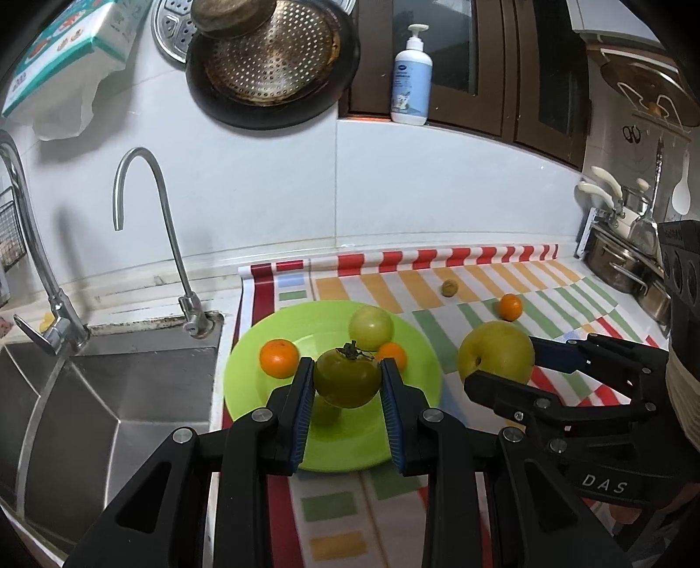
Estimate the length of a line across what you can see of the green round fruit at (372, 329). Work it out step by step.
Real size ≈ 4.7 cm
Edge pixels: (354, 311), (386, 343)
Size in the image = √((386 - 354)² + (343 - 311)²) = 45 px
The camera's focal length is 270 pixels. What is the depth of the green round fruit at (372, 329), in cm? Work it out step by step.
Depth = focal length · real size / size in the image = 270 · 4.7 / 45 = 28.2 cm
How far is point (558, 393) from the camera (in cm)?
23.6
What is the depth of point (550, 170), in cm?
42.7
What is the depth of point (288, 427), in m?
0.075
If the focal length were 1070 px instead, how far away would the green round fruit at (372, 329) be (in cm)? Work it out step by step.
Depth = focal length · real size / size in the image = 1070 · 4.7 / 45 = 111.8 cm
